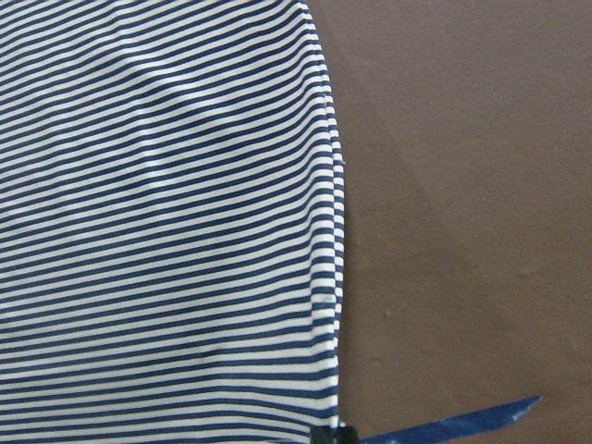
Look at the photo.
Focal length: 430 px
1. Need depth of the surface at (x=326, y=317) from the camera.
About 19.5 centimeters.
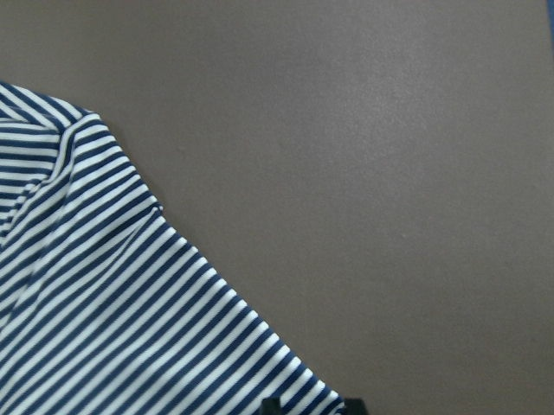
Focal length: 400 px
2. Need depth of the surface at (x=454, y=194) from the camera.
About 17.3 centimeters.
